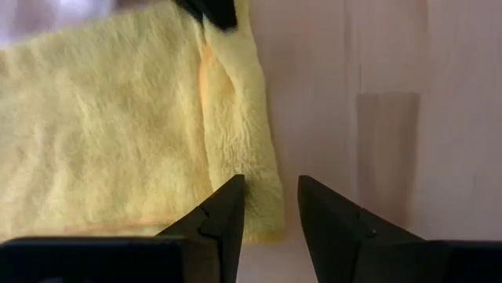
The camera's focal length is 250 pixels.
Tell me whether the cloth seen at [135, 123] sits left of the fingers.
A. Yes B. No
A.
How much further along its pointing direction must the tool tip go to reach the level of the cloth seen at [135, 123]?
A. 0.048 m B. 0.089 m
A.
